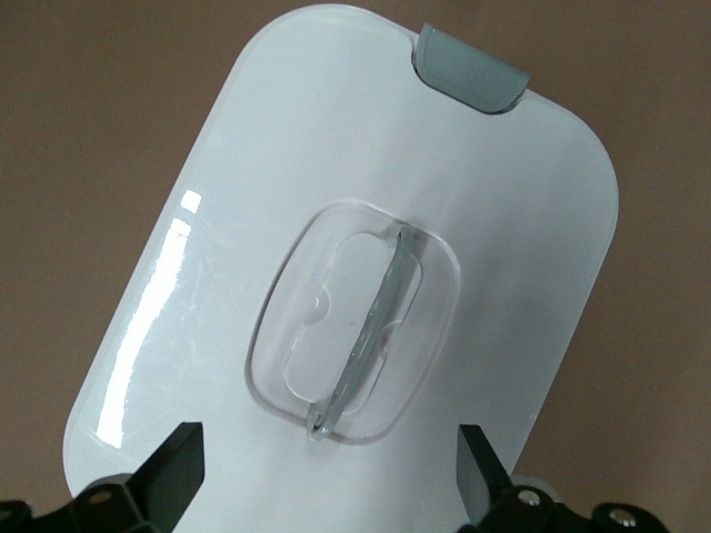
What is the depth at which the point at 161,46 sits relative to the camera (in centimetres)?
34.7

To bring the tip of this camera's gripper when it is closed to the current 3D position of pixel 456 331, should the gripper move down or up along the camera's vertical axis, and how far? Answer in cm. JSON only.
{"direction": "up", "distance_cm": 2.9}

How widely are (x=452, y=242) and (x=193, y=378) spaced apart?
0.15 m

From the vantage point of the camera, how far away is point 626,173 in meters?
0.30

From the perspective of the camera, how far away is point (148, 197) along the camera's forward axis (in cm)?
35.9

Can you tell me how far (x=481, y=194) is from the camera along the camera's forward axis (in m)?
0.23

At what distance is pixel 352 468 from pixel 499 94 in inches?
8.57

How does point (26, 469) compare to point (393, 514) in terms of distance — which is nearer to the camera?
point (393, 514)

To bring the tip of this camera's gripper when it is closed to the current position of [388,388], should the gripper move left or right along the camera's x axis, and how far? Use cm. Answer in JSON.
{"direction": "right", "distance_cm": 2.6}

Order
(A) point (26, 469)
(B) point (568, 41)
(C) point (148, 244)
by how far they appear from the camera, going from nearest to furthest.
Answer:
(C) point (148, 244) → (B) point (568, 41) → (A) point (26, 469)

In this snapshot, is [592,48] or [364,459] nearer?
[364,459]

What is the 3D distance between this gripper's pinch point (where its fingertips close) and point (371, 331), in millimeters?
74

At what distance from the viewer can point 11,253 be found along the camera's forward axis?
1.167 ft

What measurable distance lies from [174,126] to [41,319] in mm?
196

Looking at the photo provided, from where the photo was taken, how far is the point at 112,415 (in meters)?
0.22

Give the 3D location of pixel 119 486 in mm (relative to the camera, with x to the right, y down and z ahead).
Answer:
(-61, 55, 109)

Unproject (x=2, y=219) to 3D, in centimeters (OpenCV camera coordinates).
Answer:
(-29.6, -4.3, 35.5)

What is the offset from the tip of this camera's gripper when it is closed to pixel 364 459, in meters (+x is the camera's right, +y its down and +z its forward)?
(0.014, 0.040, 0.070)

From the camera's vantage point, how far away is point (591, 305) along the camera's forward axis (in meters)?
0.30

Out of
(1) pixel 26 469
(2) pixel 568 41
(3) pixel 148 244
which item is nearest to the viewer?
(3) pixel 148 244

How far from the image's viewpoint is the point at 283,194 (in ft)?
0.74

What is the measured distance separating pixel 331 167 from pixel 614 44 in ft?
0.79

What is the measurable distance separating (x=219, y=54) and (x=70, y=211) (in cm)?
18.0

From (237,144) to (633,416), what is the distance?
0.34 m

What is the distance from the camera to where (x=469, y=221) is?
233 millimetres

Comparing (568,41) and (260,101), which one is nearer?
(260,101)

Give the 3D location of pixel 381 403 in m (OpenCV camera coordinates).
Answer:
(0.012, 0.072, 0.234)
